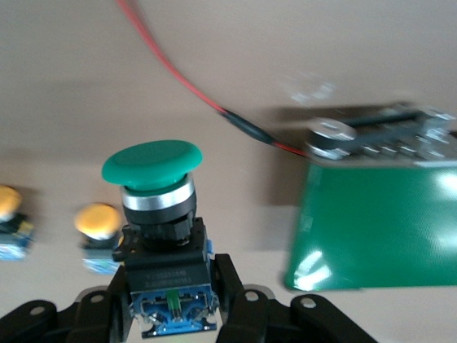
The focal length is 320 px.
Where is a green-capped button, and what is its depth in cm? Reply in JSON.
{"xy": [153, 165], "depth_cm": 11.2}
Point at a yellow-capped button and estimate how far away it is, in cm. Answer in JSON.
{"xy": [99, 221], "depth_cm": 31.6}
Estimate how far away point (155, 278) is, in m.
0.120
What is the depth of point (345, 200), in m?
0.253
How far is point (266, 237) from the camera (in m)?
0.369
